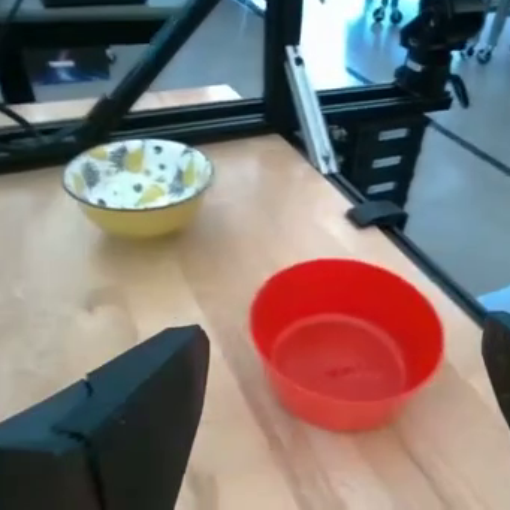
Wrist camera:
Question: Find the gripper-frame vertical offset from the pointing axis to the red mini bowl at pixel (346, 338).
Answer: Down: 122 mm.

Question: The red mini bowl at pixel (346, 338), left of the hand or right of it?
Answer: Right.

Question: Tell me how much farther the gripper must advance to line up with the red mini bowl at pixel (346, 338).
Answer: About 201 mm.

